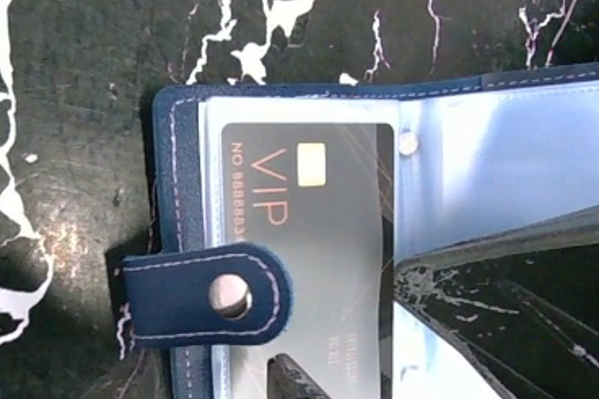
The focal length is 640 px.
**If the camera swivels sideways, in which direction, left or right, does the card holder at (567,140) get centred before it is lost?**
Right.

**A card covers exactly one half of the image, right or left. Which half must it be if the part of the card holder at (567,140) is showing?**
Left.

